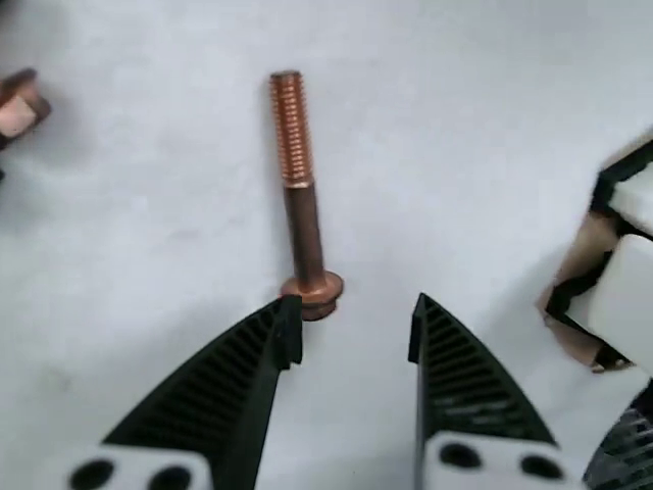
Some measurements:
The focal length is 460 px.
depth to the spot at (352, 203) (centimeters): 16
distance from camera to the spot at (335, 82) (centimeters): 14
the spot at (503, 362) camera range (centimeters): 23
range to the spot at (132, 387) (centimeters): 16
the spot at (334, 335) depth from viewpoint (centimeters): 18
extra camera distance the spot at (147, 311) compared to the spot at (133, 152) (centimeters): 2
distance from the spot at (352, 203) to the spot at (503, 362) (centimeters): 13
